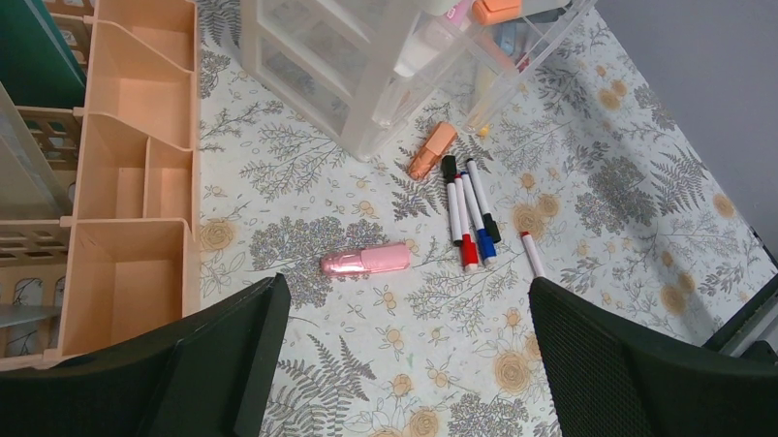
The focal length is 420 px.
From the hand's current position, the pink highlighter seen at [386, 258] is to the left.
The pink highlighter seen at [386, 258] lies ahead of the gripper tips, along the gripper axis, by 15.4 centimetres.
